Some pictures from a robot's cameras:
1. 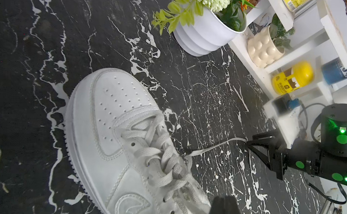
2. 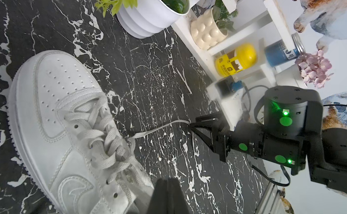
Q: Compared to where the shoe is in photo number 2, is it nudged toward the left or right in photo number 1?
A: right
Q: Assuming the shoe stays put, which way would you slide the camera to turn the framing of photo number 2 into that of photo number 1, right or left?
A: left
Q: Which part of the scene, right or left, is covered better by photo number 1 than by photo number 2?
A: left
